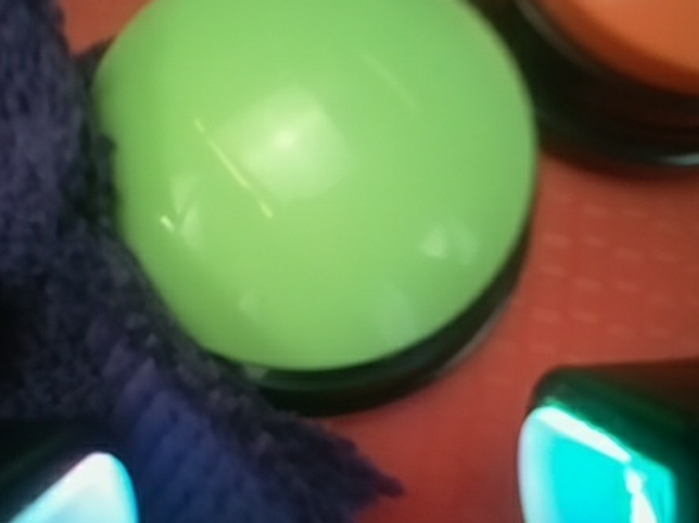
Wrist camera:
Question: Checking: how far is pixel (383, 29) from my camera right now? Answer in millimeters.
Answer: 80mm

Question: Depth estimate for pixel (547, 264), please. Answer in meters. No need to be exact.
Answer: 0.11m

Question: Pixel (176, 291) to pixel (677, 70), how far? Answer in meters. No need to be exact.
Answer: 0.09m

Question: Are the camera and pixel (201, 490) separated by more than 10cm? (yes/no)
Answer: No

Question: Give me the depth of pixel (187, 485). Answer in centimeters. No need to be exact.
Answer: 6cm

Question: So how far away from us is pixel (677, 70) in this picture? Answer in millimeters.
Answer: 88mm

